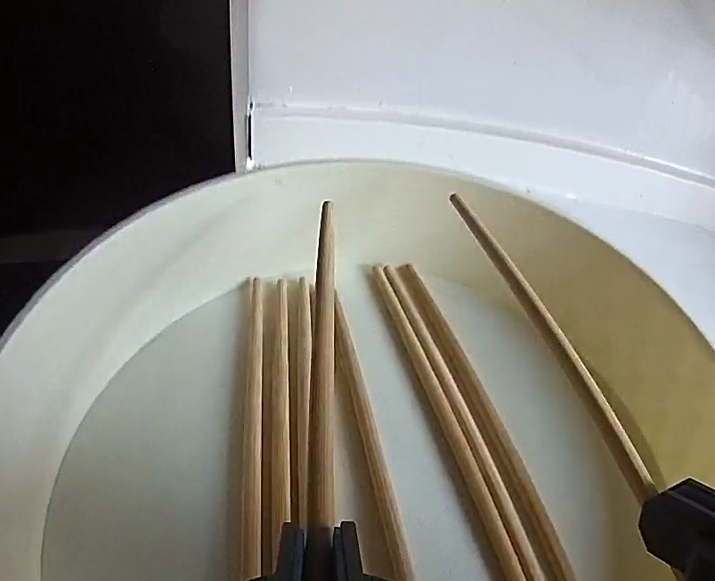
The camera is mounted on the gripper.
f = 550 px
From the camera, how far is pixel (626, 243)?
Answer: 14.2 inches
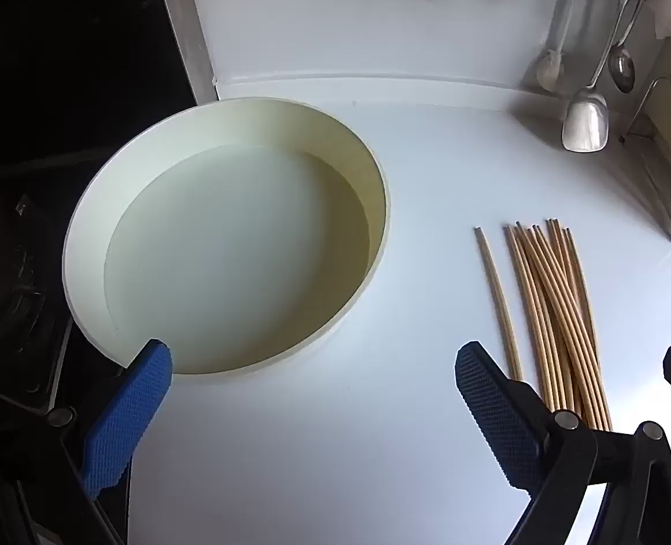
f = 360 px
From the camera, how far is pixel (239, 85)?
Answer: 17.0 inches
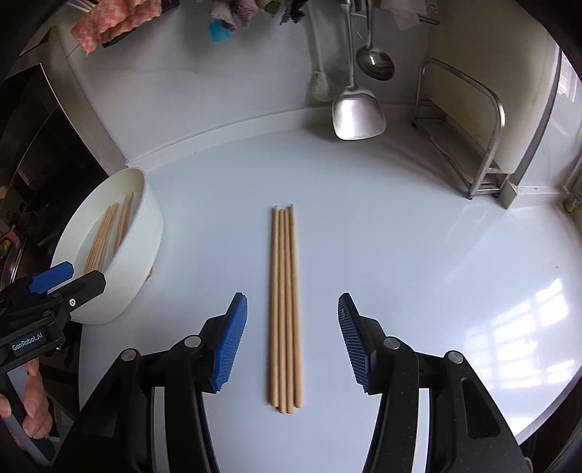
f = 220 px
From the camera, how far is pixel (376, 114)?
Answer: 12.4 inches
